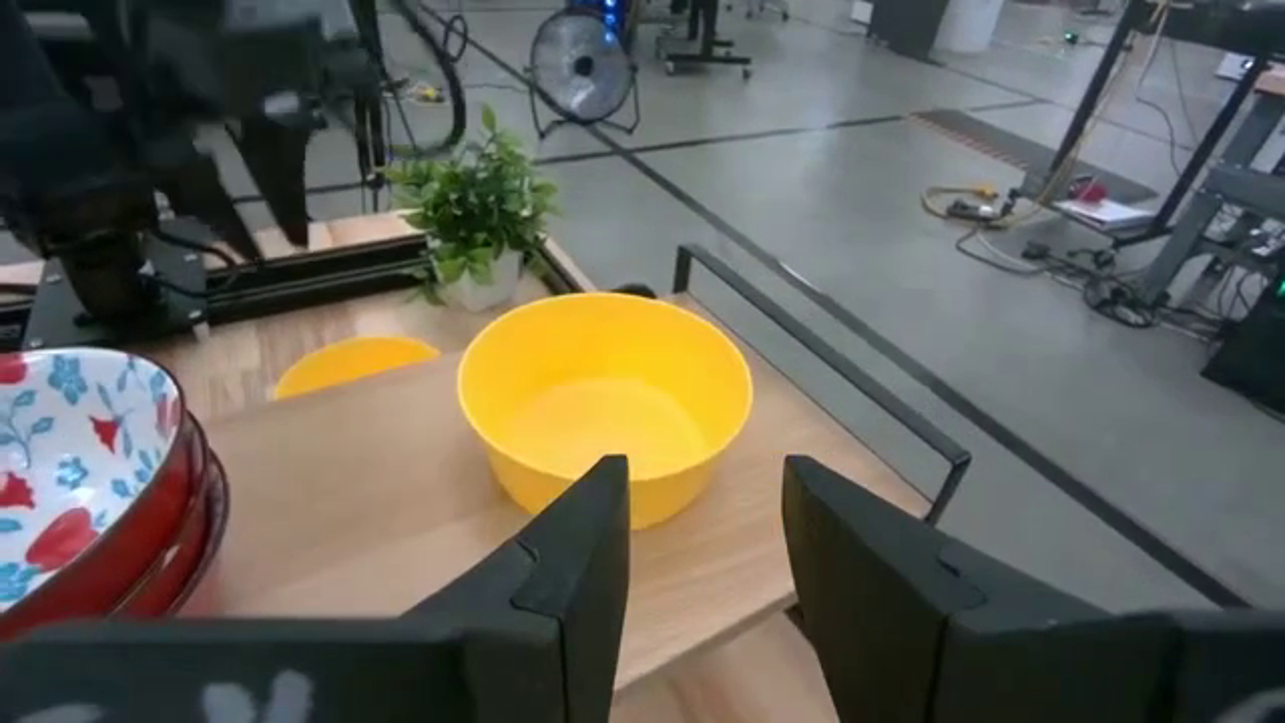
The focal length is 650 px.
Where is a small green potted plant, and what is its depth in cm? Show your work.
Location: (478, 201)
Endpoints: (435, 161), (516, 283)
Span in the image = sqrt((516 - 435)**2 + (283 - 161)**2) = 146 px
Physical span ~ 13.4 cm
Depth = focal length * physical span / span in the image = 650 * 13.4 / 146 = 59.7 cm
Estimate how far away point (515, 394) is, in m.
0.30
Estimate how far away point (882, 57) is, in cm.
484.2
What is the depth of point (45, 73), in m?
0.32
